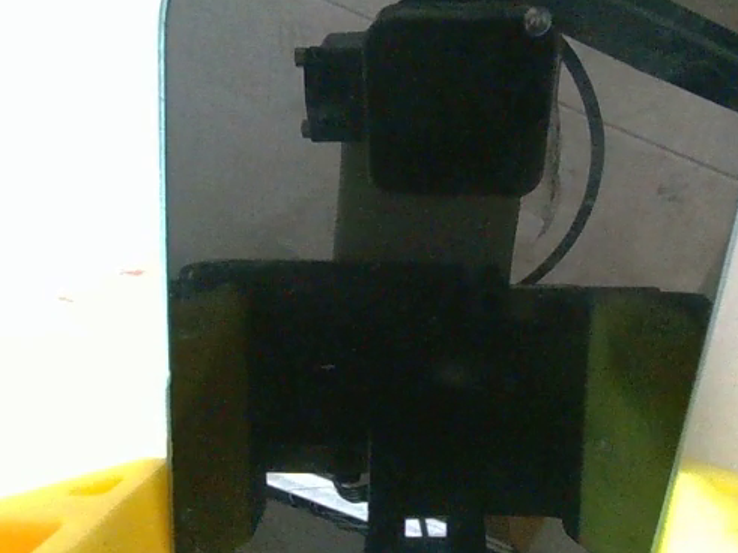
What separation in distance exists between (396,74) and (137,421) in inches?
2.55

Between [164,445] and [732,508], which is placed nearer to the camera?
[732,508]

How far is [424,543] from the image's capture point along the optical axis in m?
0.09

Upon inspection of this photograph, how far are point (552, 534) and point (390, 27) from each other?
0.07 meters

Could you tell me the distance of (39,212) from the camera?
8.5 centimetres

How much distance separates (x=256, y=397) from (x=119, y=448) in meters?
0.03

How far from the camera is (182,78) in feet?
0.26

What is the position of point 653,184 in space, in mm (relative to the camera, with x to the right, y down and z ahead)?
(37, -12, 75)

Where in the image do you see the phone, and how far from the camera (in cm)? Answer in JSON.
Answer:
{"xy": [459, 293], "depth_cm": 7.8}

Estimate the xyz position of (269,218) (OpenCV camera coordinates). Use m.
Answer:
(-0.013, -0.008, 0.079)

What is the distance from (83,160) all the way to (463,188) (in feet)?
0.17

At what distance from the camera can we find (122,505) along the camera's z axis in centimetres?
7.6

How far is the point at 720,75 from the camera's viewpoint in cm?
7.2

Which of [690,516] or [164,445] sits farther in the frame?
[164,445]

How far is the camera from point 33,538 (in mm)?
76

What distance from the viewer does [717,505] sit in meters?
0.07

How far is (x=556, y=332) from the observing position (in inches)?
3.07
